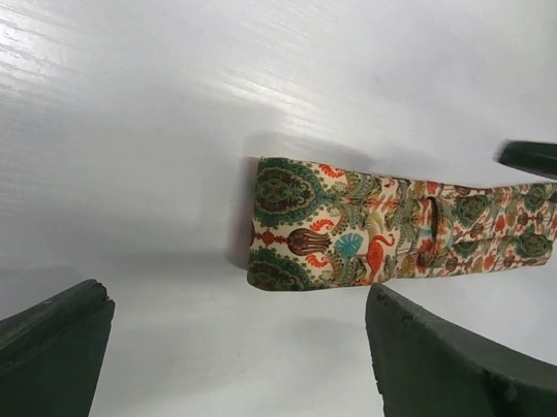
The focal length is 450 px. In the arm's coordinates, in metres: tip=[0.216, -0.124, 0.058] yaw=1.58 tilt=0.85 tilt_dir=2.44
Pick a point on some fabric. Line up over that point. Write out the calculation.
Fabric: at (351, 228)
Where the gripper would land: (168, 250)
Gap right in the picture ≈ 0.069 m
Gap up in the picture ≈ 0.007 m
Picture right, in the arm's axes = (cos(yaw), sin(yaw)) = (cos(1.58), sin(1.58)) = (-0.009, 1.000)
Picture up, in the arm's axes = (-sin(yaw), cos(yaw)) = (-1.000, -0.009)
Move = gap right * picture right + gap up * picture up = 0.069 * (-0.009, 1.000) + 0.007 * (-1.000, -0.009) = (-0.008, 0.069) m
New position = tip + move = (0.216, -0.124) + (-0.008, 0.069) = (0.208, -0.055) m
Distance to move = sqrt((-0.008)^2 + 0.069^2) = 0.069 m
Lined up before moving (within 0.02 m)? 0.069 >= 0.02, so no
